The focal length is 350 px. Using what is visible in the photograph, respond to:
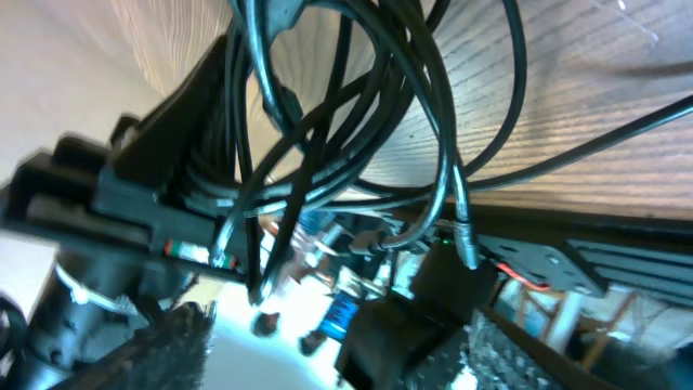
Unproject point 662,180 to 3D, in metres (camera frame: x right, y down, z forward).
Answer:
(0.142, -0.006, 0.154)

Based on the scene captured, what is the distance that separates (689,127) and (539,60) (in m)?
0.06

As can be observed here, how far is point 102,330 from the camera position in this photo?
0.479 feet

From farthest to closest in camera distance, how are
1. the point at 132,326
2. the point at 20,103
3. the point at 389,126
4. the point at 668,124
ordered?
the point at 20,103
the point at 132,326
the point at 668,124
the point at 389,126

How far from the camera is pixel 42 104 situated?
65.1 cm

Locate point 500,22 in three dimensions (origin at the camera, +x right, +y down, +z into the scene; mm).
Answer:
(60, -65, 133)

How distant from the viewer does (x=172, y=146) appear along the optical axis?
0.14m

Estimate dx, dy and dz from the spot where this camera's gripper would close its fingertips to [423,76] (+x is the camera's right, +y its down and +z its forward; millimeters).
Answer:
(23, -68, 3)

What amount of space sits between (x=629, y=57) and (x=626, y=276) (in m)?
0.15

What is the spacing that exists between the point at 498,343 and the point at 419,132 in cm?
18.0

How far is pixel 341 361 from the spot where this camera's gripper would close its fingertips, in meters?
0.21

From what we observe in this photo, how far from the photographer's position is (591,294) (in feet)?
0.79

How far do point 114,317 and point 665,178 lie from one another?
0.25 m

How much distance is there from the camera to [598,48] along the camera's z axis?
0.395ft

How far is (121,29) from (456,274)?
490 millimetres

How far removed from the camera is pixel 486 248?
278 mm

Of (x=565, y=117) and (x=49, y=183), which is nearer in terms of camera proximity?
(x=49, y=183)

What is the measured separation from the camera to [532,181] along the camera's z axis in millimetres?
213

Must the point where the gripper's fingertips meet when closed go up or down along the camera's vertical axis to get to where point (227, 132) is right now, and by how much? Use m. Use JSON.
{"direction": "up", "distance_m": 0.061}

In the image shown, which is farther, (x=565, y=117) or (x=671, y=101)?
(x=565, y=117)

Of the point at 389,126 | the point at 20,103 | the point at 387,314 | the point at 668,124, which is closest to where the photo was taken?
the point at 389,126

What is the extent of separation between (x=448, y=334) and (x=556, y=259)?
91 mm

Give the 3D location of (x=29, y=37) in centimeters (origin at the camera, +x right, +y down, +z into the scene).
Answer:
(-57.9, -28.7, 64.4)

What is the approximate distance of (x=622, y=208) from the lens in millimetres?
187

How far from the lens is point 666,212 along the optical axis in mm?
171

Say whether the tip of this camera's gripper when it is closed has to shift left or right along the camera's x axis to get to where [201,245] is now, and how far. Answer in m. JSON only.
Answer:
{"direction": "left", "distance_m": 0.060}

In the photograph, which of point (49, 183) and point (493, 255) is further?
point (493, 255)
